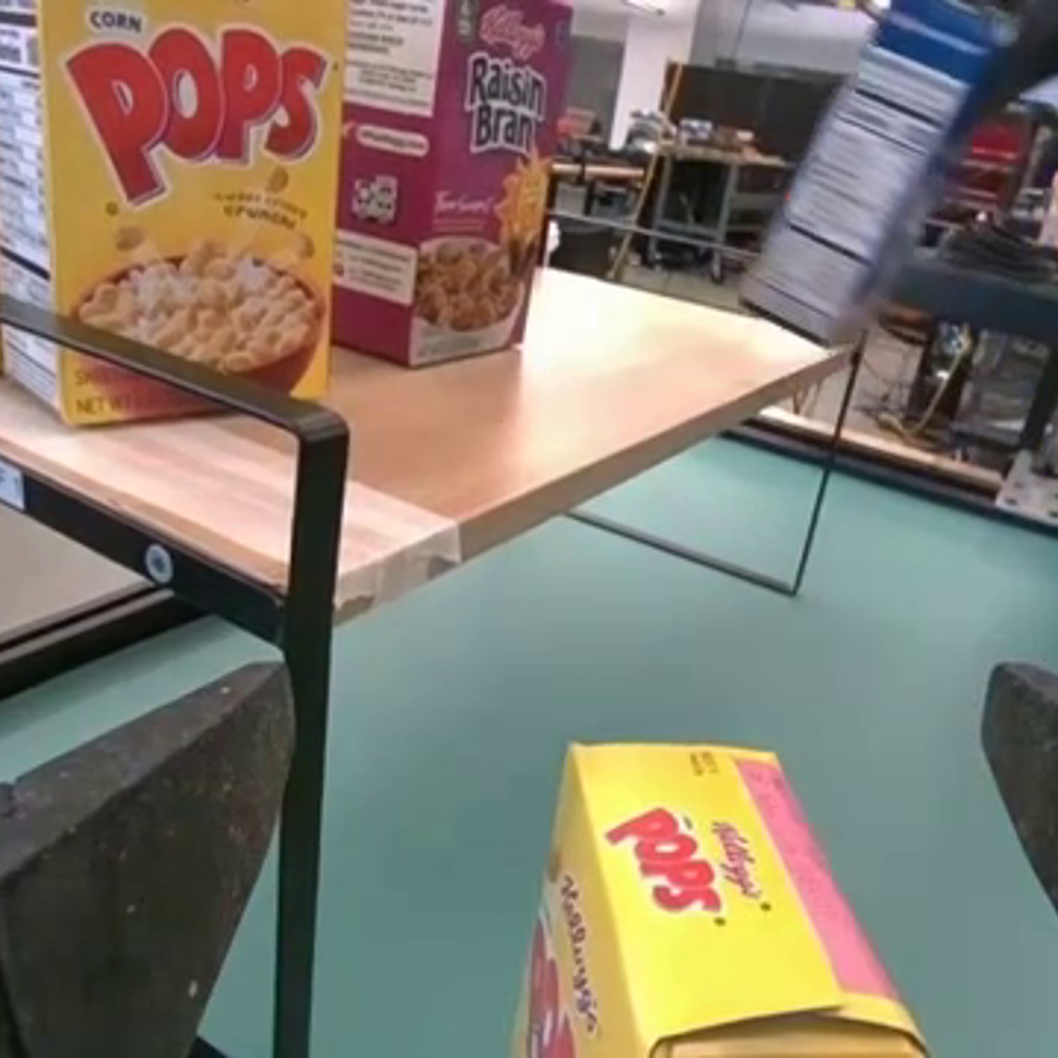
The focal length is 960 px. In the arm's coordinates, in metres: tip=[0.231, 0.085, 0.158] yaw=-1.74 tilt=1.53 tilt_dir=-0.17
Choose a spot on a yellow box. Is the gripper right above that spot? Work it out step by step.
Yellow box: at (712, 912)
Going straight down, the gripper lands: below the image
Offset right in the image ≈ 0.022 m
Offset up in the image ≈ 0.020 m
Image right, in the arm's axes = (cos(yaw), sin(yaw)) = (cos(-1.74), sin(-1.74)) = (-0.168, -0.986)
Image up, in the arm's axes = (-sin(yaw), cos(yaw)) = (0.986, -0.168)
Move = offset right · image right + offset up · image up = 0.022 · (-0.168, -0.986) + 0.020 · (0.986, -0.168) = (0.016, -0.025) m
Target = tip + move = (0.231, 0.085) + (0.016, -0.025) = (0.247, 0.060) m
Length of the move = √(0.016² + (-0.025)²) = 0.030 m
Lined up (within 0.02 m)? 0.030 ≥ 0.02, so no
